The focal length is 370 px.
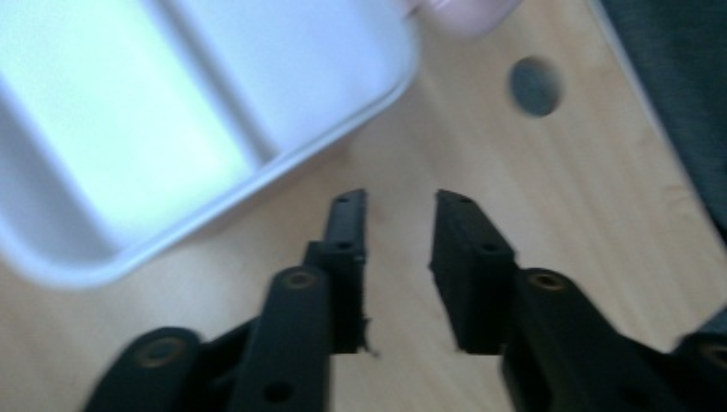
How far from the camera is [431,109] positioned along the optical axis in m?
0.284

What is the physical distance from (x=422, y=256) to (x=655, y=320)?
0.713 feet

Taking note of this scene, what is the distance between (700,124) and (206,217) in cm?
142.8

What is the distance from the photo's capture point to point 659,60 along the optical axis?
1.063 m

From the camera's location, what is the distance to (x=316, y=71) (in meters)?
0.163

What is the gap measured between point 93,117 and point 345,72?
10.4cm

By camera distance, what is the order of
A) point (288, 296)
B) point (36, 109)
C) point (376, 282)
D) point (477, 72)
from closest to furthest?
point (288, 296) → point (36, 109) → point (376, 282) → point (477, 72)

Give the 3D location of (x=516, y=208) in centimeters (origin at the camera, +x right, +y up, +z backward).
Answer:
(12.2, -0.2, -29.5)

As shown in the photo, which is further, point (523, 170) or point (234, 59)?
point (523, 170)

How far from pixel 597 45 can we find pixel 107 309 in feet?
1.392

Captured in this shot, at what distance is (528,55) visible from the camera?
0.991 ft

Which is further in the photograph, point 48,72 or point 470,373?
point 470,373

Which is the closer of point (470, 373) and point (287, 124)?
point (287, 124)

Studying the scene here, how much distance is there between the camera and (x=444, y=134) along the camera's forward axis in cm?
28.5

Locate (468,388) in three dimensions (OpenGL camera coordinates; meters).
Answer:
(0.081, -0.139, -0.282)

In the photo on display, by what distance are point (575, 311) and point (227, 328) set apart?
23.7cm

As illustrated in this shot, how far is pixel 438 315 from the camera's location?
0.279 m

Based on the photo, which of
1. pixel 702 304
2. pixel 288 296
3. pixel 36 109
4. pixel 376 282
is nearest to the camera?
pixel 288 296

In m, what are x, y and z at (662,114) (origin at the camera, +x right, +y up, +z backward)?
(0.860, 0.262, -1.060)

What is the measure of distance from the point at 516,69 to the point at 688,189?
191 millimetres

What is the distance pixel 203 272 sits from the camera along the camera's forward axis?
0.250 meters

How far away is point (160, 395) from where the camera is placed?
50 millimetres

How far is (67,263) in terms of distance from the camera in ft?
0.408
